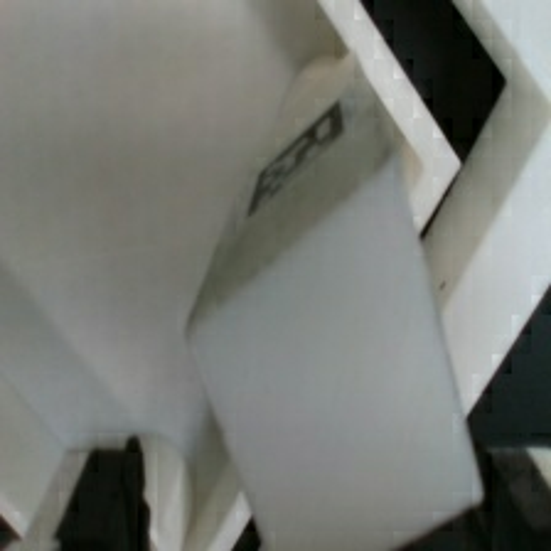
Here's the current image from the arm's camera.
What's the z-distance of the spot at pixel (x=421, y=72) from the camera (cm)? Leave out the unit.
12.5
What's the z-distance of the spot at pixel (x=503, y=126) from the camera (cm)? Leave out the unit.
11.3
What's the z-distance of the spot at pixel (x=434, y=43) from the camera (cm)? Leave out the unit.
12.3
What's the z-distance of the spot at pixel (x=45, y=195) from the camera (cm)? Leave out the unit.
14.9
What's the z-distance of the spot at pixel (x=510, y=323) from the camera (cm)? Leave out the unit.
11.3
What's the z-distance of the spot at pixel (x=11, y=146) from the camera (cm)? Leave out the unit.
14.7
